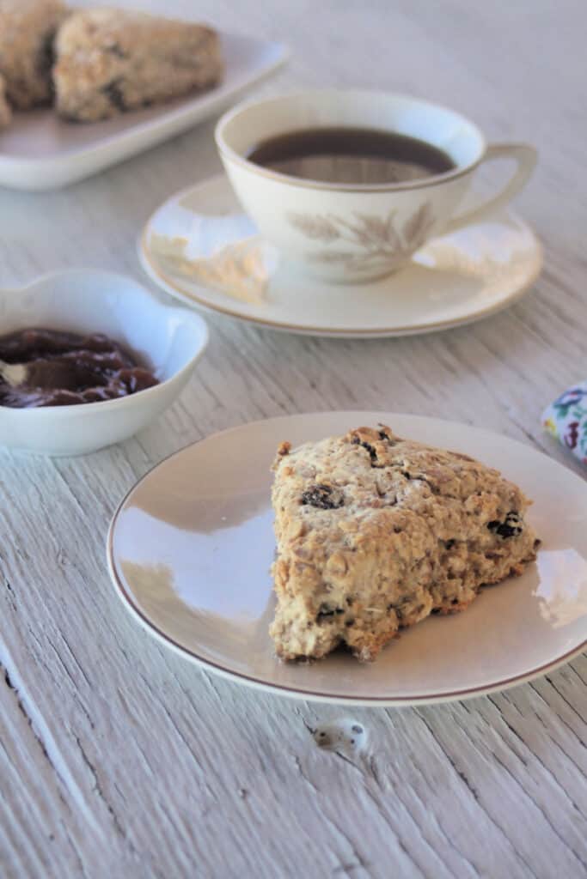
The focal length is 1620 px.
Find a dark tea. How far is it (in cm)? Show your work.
Position in the image: (351, 155)
Endpoints: (250, 152), (452, 160)
Size in pixels = √((452 − 250)² + (160 − 152)²) = 202 px
Actual size ≈ 7.7 cm
Depth = focal length × actual size / size in pixels = 1620 × 7.7 / 202 = 61.8 cm
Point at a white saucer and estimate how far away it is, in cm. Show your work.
Position in the image: (318, 307)
Endpoints: (138, 251), (525, 287)
Size in pixels = √((525 − 138)² + (287 − 251)²) = 389 px
Actual size ≈ 14.7 cm
Depth = focal length × actual size / size in pixels = 1620 × 14.7 / 389 = 61.2 cm
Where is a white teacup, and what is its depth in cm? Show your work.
Position in the image: (360, 210)
Endpoints: (230, 178), (523, 184)
Size in pixels = √((523 − 230)² + (184 − 178)²) = 293 px
Actual size ≈ 10.7 cm
Depth = focal length × actual size / size in pixels = 1620 × 10.7 / 293 = 59.2 cm
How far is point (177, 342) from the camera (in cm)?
53.9
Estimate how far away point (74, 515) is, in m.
0.510
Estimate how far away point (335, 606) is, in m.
0.440
